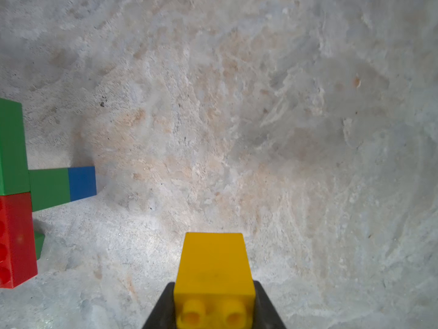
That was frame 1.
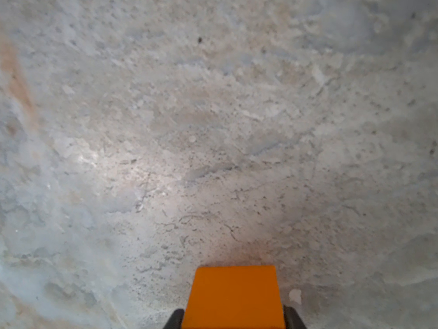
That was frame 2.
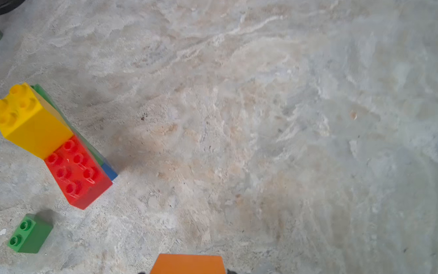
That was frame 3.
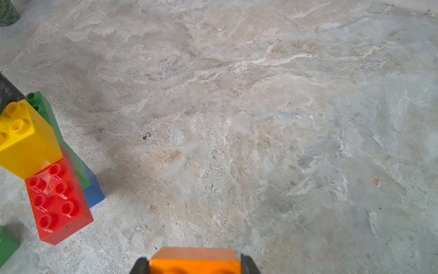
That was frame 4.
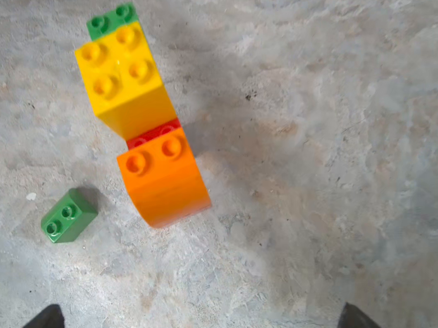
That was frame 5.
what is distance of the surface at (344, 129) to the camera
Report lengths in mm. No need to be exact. 257
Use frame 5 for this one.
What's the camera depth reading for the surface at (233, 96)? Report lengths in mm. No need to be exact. 265
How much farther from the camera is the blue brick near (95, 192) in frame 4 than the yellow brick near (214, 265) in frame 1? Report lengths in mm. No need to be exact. 162
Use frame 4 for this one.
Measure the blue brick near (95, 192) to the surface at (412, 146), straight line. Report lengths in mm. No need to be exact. 363
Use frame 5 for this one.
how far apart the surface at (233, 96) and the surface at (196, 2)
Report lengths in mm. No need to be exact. 107
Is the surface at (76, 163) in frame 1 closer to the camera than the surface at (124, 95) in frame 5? No
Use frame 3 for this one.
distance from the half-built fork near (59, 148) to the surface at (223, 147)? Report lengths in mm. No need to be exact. 179
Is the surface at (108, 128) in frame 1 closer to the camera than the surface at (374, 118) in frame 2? No
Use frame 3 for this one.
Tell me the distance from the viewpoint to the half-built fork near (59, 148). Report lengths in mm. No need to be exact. 164
